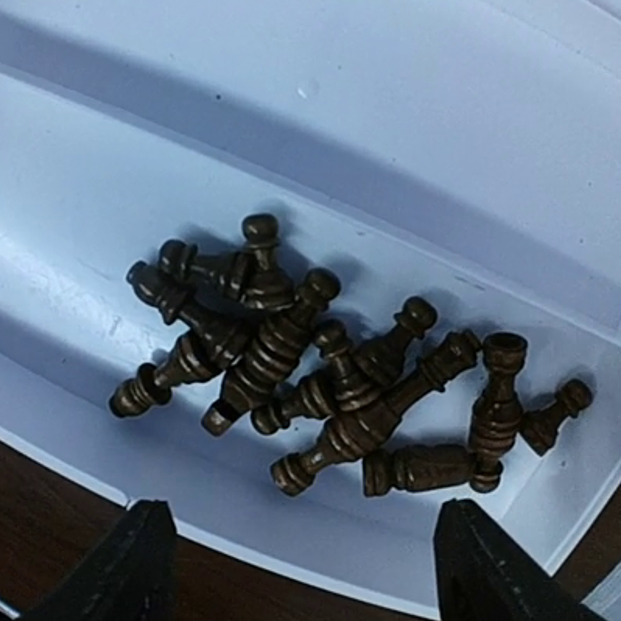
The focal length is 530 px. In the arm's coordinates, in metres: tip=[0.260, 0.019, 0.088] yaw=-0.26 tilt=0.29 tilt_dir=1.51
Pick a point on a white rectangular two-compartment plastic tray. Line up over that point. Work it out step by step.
White rectangular two-compartment plastic tray: at (497, 97)
Spot straight below the gripper: (315, 403)
Error right in the picture ≈ 0.057 m
Error up in the picture ≈ 0.093 m
Picture right, in the arm's axes = (cos(yaw), sin(yaw)) = (cos(-0.26), sin(-0.26)) = (0.966, -0.257)
Picture up, in the arm's axes = (-sin(yaw), cos(yaw)) = (0.257, 0.966)
Move = error right × picture right + error up × picture up = 0.057 × (0.966, -0.257) + 0.093 × (0.257, 0.966) = (0.079, 0.075) m
Target = tip + move = (0.260, 0.019) + (0.079, 0.075) = (0.339, 0.094) m
Length of the move = √(0.079² + 0.075²) = 0.109 m
Lined up before moving (within 0.02 m)? 0.109 ≥ 0.02, so no
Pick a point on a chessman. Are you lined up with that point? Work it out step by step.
Chessman: at (251, 319)
Spot straight below the gripper: (315, 403)
Error right in the picture ≈ -0.020 m
Error up in the picture ≈ 0.025 m
Picture right, in the arm's axes = (cos(yaw), sin(yaw)) = (cos(-0.26), sin(-0.26)) = (0.966, -0.257)
Picture up, in the arm's axes = (-sin(yaw), cos(yaw)) = (0.257, 0.966)
Move = error right × picture right + error up × picture up = -0.020 × (0.966, -0.257) + 0.025 × (0.257, 0.966) = (-0.013, 0.029) m
Target = tip + move = (0.260, 0.019) + (-0.013, 0.029) = (0.247, 0.048) m
Length of the move = √((-0.013)² + 0.029²) = 0.032 m
Lined up (within 0.02 m)? 0.032 ≥ 0.02, so no
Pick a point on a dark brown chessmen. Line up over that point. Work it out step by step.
Dark brown chessmen: at (542, 424)
Spot straight below the gripper: (315, 403)
Error right in the picture ≈ 0.075 m
Error up in the picture ≈ -0.011 m
Picture right, in the arm's axes = (cos(yaw), sin(yaw)) = (cos(-0.26), sin(-0.26)) = (0.966, -0.257)
Picture up, in the arm's axes = (-sin(yaw), cos(yaw)) = (0.257, 0.966)
Move = error right × picture right + error up × picture up = 0.075 × (0.966, -0.257) + (-0.011) × (0.257, 0.966) = (0.070, -0.030) m
Target = tip + move = (0.260, 0.019) + (0.070, -0.030) = (0.330, -0.011) m
Length of the move = √(0.070² + (-0.030)²) = 0.076 m
Lined up before moving (within 0.02 m)? 0.076 ≥ 0.02, so no
